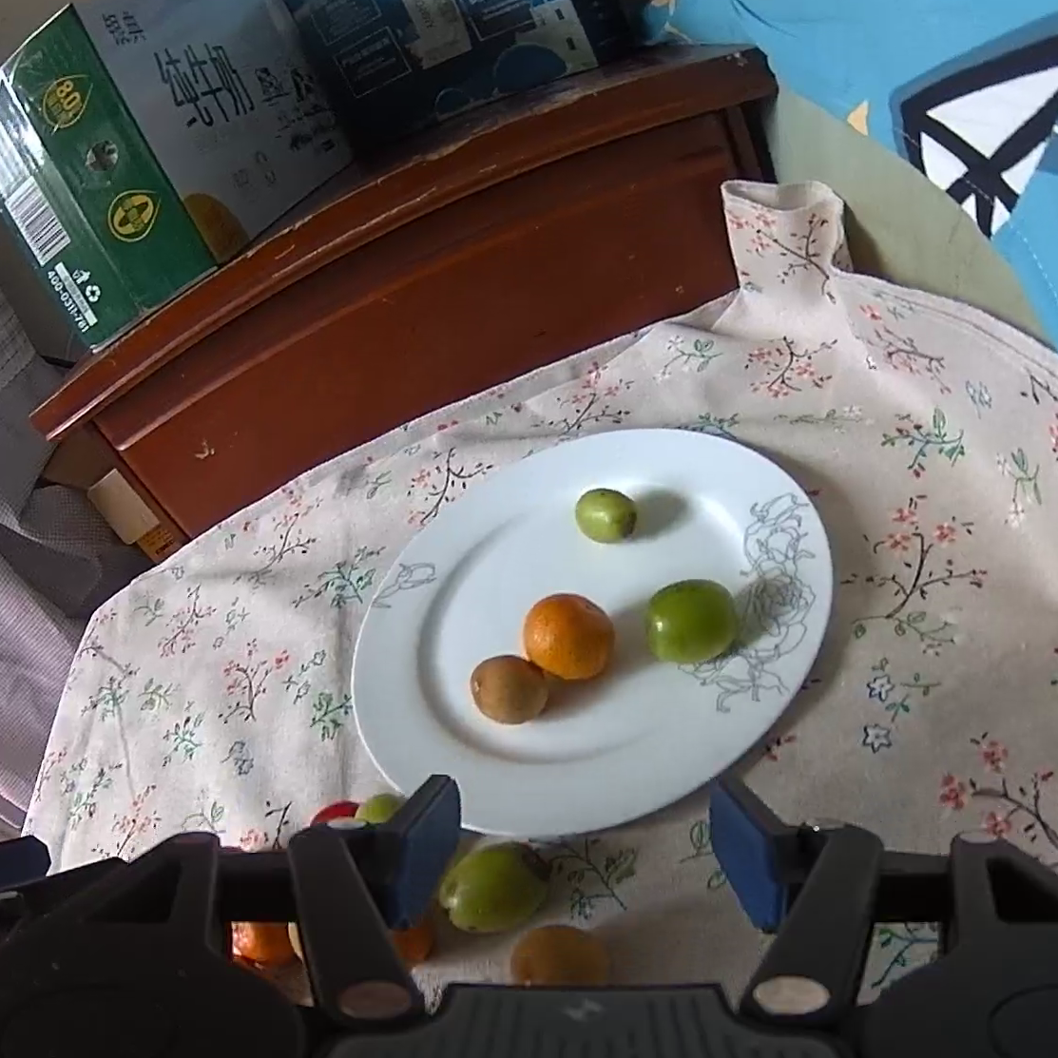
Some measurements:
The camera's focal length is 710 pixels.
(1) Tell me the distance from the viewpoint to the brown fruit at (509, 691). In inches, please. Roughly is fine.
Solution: Around 10 inches.
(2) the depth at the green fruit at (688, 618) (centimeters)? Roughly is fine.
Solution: 24 centimeters or so.
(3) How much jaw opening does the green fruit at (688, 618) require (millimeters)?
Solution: Somewhere near 32 millimeters.
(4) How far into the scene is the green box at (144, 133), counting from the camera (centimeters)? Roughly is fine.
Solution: The green box at (144, 133) sits about 25 centimeters away.
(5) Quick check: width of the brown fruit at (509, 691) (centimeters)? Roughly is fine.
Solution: 3 centimeters wide.
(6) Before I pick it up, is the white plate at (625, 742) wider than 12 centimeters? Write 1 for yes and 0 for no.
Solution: 1
